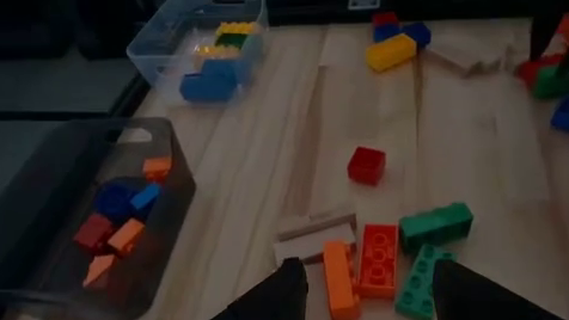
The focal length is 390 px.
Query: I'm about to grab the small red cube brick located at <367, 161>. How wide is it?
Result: around 0.036 meters
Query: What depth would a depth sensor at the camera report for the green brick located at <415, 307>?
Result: around 0.312 meters
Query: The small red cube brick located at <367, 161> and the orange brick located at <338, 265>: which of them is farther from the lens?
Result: the small red cube brick
